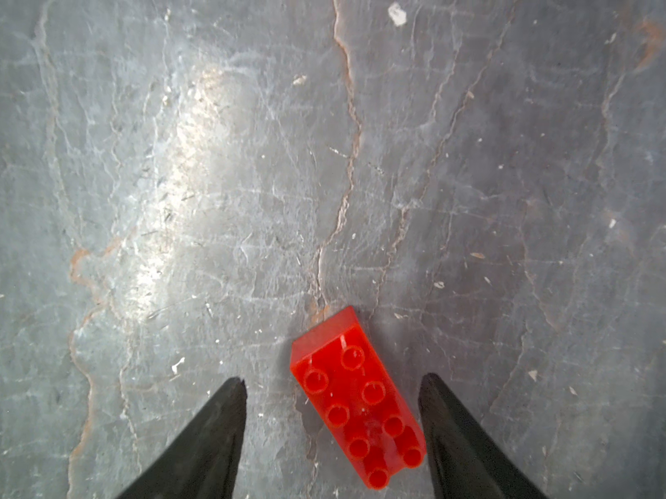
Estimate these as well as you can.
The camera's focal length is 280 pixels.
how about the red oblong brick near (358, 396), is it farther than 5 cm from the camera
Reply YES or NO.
YES
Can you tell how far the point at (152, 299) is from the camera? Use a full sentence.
The distance from the camera to the point at (152, 299) is 11.8 cm.
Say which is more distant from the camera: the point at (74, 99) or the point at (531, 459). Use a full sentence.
Looking at the point at (74, 99) and the point at (531, 459), the one further back is the point at (531, 459).
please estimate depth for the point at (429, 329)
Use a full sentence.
From the viewpoint of this photo, the point at (429, 329) is 13.1 cm away.
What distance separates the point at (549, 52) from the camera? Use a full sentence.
The point at (549, 52) lies at roughly 11.5 cm from the camera.
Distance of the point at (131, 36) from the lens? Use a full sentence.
In camera coordinates, the point at (131, 36) has a depth of 10.1 cm.
